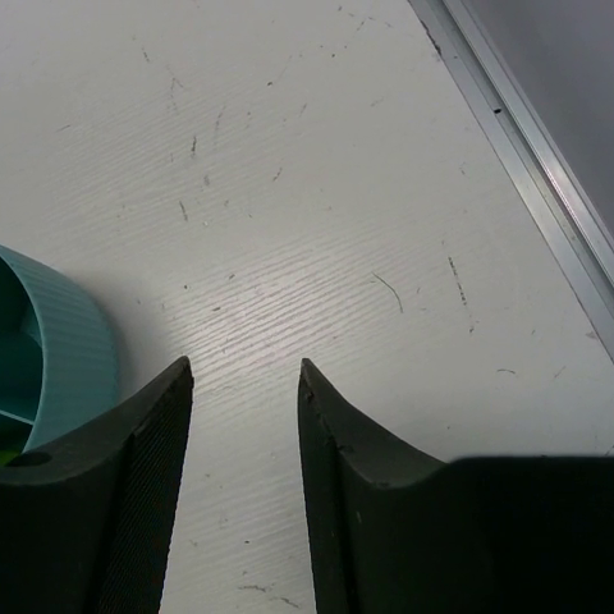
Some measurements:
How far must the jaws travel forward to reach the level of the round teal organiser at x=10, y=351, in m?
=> 0.072 m
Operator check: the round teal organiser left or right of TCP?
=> left
